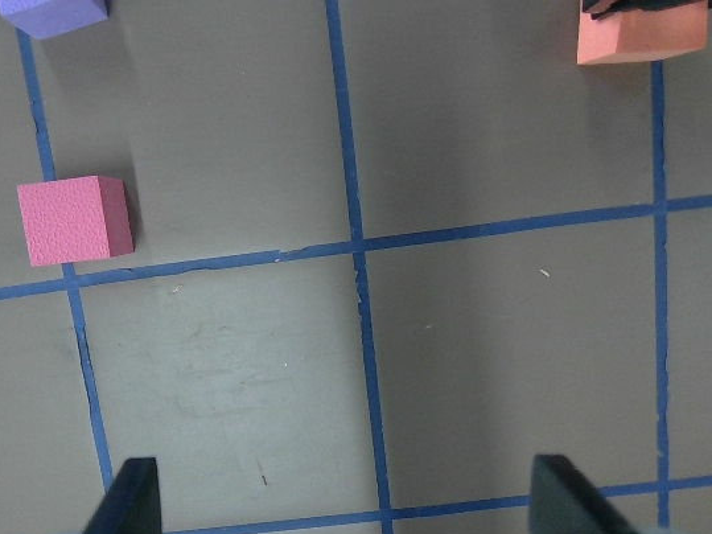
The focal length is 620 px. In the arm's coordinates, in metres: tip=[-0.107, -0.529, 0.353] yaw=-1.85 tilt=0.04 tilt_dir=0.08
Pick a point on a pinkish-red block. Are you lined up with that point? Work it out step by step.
Pinkish-red block: at (73, 217)
Where the gripper would land: (330, 290)
Offset right in the image: about -0.184 m
Offset up in the image: about 0.063 m
Image right, in the arm's axes = (cos(yaw), sin(yaw)) = (cos(-1.85), sin(-1.85)) = (-0.276, -0.961)
Image up, in the arm's axes = (-sin(yaw), cos(yaw)) = (0.961, -0.276)
Move = offset right * image right + offset up * image up = -0.184 * (-0.276, -0.961) + 0.063 * (0.961, -0.276) = (0.111, 0.159) m
Target = tip + move = (-0.107, -0.529) + (0.111, 0.159) = (0.004, -0.370) m
Distance to move = sqrt(0.111^2 + 0.159^2) = 0.194 m
Lined up (within 0.02 m)? 0.194 >= 0.02, so no
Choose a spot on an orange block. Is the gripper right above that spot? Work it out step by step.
Orange block: at (628, 36)
Where the gripper would land: (330, 290)
Offset right in the image: about 0.199 m
Offset up in the image: about 0.177 m
Image right, in the arm's axes = (cos(yaw), sin(yaw)) = (cos(-1.85), sin(-1.85)) = (-0.276, -0.961)
Image up, in the arm's axes = (-sin(yaw), cos(yaw)) = (0.961, -0.276)
Move = offset right * image right + offset up * image up = 0.199 * (-0.276, -0.961) + 0.177 * (0.961, -0.276) = (0.115, -0.240) m
Target = tip + move = (-0.107, -0.529) + (0.115, -0.240) = (0.008, -0.769) m
Distance to move = sqrt(0.115^2 + (-0.240)^2) = 0.266 m
Lined up (within 0.02 m)? 0.266 >= 0.02, so no
